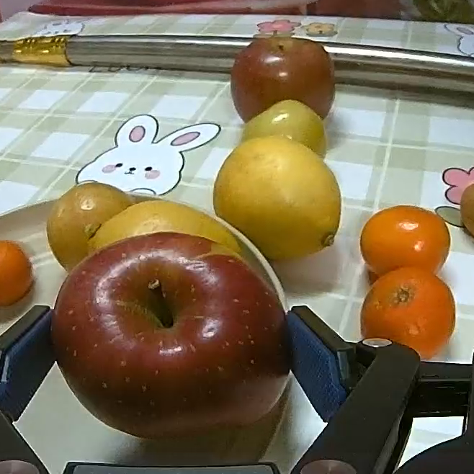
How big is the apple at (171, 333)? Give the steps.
Real span ≈ 5.8 cm
Endpoints: (55, 350), (284, 317)
Span in the image = √((284 − 55)² + (350 − 317)²) = 231 px
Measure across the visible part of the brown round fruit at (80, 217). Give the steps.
Real span ≈ 4.1 cm
Endpoints: (51, 251), (109, 185)
Span in the image = √((109 − 51)² + (251 − 185)²) = 88 px
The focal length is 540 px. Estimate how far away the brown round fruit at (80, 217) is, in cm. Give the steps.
Depth = focal length × real span ÷ span in the image = 540 × 4.1 ÷ 88 = 25.2 cm
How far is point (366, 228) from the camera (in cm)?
22.9
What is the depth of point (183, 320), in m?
0.127
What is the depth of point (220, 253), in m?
0.139
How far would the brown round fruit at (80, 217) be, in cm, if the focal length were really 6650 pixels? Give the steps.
Depth = focal length × real span ÷ span in the image = 6650 × 4.1 ÷ 88 = 309.8 cm
